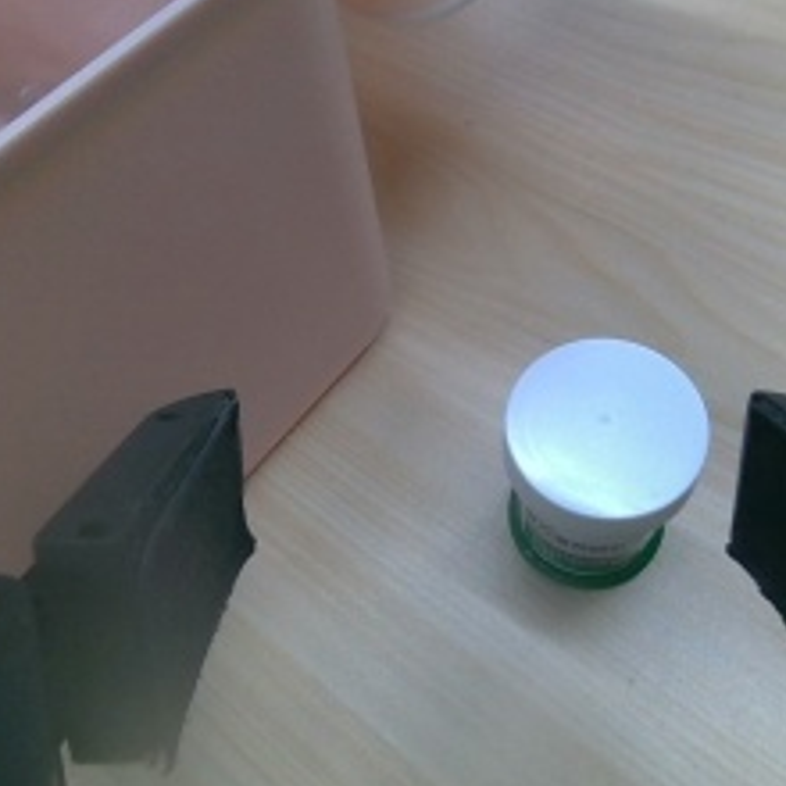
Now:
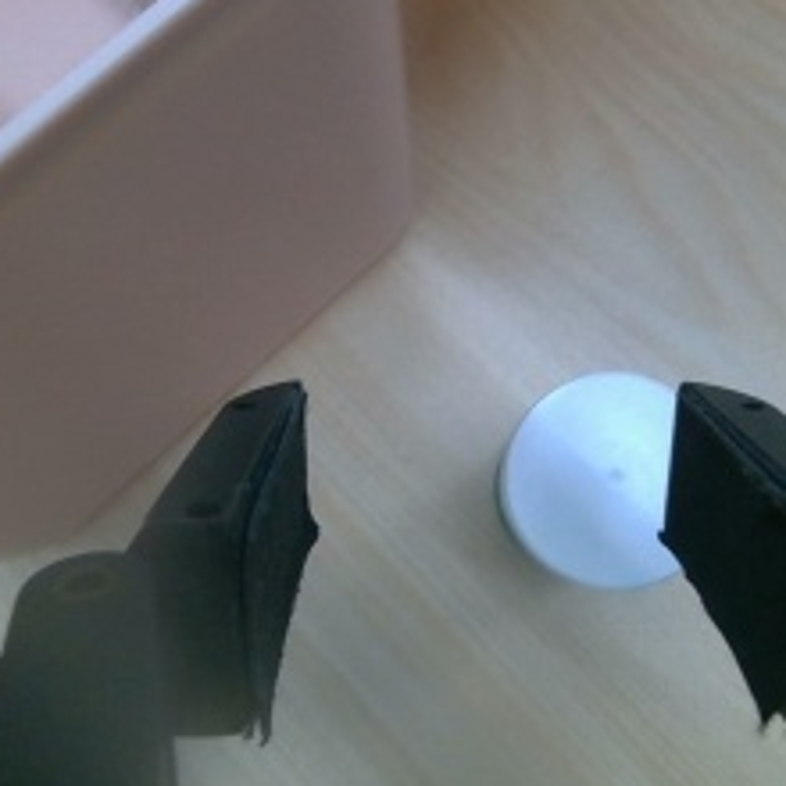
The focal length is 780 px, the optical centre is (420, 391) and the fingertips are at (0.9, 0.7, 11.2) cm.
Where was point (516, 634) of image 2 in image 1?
[561, 665]
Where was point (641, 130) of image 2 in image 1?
[578, 216]
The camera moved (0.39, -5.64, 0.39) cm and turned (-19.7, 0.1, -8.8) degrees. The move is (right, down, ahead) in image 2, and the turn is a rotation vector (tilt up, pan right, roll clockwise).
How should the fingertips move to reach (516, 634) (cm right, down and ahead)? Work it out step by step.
Same point in image 1: (561, 665)
Lens distortion: small
Corrected for the turn = (561, 665) rotated by (19.7, -0.1, 8.8) degrees = (530, 404)
Disparity in y = 404 − 634 = -230 px
Pixels from centre = 404 − 391 = 13 px
Depth = (focal length × move down − pixels from centre × move ahead) ÷ disparity = (780 × (-5.64) − 13 × 0.39) ÷ (-230) = (-4399.2 − 5.07) ÷ (-230) = -4404.27 ÷ (-230) = 19.1 cm
Right of the camera = (x − centre x) × depth ÷ focal length = (516 − 420) × 19.1 ÷ 780 = 2.4 cm
Down from the camera = (y − centre y) × depth ÷ focal length = (634 − 391) × 19.1 ÷ 780 = 6.0 cm
From the fingertips = (right, down, depth) − fingertips = (2.4, 6.0, 19.1) − (0.9, 0.7, 11.2) = (1.5, 5.3, 7.9) cm
Between the fingers? no
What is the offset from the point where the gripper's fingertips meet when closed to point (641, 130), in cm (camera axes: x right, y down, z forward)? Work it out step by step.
Same point in image 1: (578, 216)
Lens distortion: small
Corrected for the turn = (578, 216) rotated by (19.7, -0.1, 8.8) degrees = (651, -69)
Disparity in y = -69 − 130 = -199 px
Pixels from centre = -69 − 391 = -460 px
Depth = (focal length × move down − pixels from centre × move ahead) ÷ disparity = (780 × (-5.64) − (-460) × 0.39) ÷ (-199) = (-4399.2 − (-179.4)) ÷ (-199) = -4219.8 ÷ (-199) = 21.2 cm
Right of the camera = (x − centre x) × depth ÷ focal length = (641 − 420) × 21.2 ÷ 780 = 6.0 cm
Down from the camera = (y − centre y) × depth ÷ focal length = (130 − 391) × 21.2 ÷ 780 = -7.1 cm
From the fingertips = (right, down, depth) − fingertips = (6.0, -7.1, 21.2) − (0.9, 0.7, 11.2) = (5.1, -7.8, 10.0) cm
Between the fingers? no
